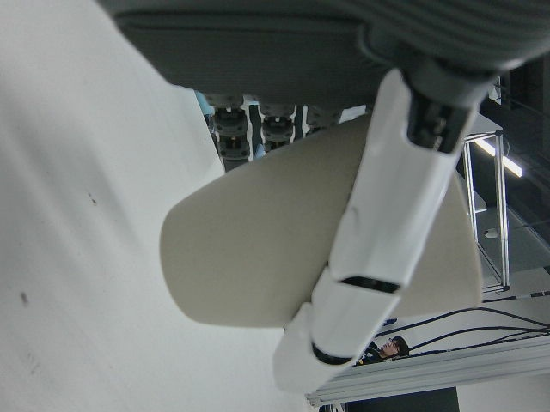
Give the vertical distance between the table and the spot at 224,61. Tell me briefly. The spot at 224,61 is 15.7 centimetres above the table.
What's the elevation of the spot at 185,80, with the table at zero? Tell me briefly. The spot at 185,80 is 14.6 centimetres above the table.
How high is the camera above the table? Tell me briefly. The camera is 17.6 centimetres above the table.
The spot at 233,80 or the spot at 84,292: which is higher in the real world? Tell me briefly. Of the spot at 233,80 and the spot at 84,292, the spot at 233,80 is higher.
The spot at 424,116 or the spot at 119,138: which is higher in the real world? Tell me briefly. The one that's higher is the spot at 424,116.
